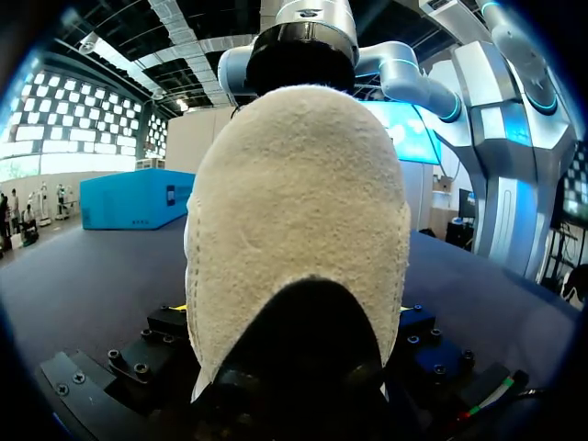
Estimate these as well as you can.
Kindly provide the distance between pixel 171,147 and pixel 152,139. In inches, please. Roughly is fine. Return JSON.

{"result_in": 161}

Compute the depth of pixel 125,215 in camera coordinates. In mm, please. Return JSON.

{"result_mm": 339}

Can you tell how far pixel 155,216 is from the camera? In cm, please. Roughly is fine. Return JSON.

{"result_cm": 37}

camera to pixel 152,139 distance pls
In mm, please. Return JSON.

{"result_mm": 4578}

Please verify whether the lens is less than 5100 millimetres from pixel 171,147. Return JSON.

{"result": true}

